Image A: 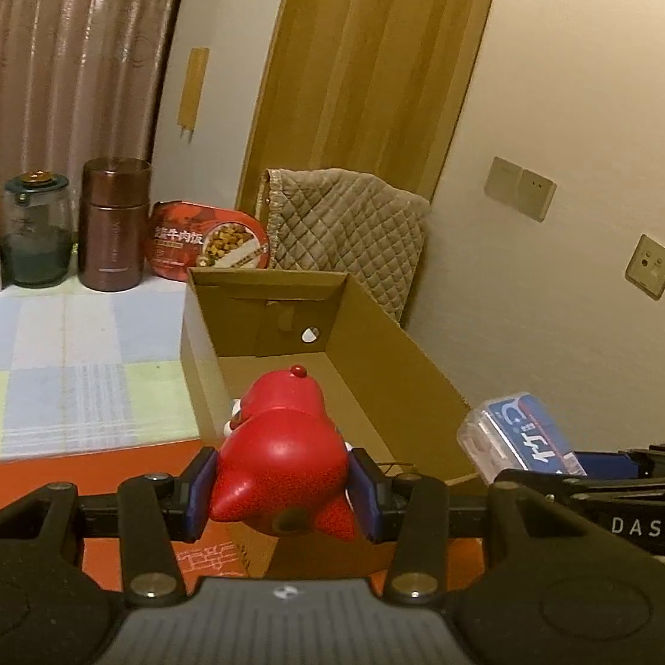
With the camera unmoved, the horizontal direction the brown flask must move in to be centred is right.
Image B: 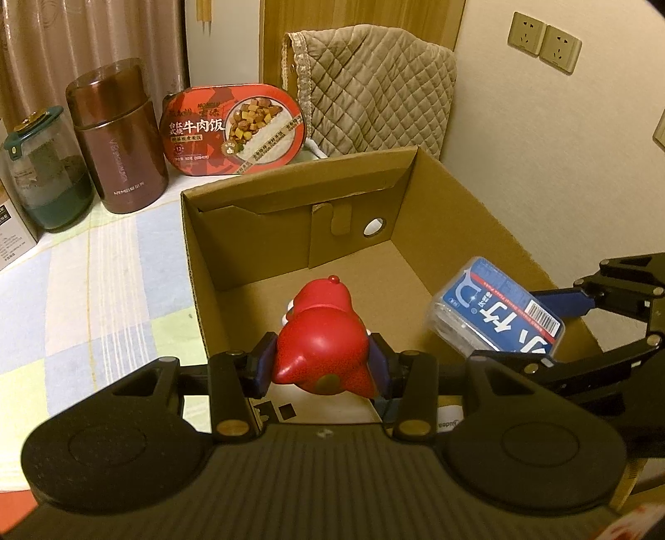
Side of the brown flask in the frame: left.
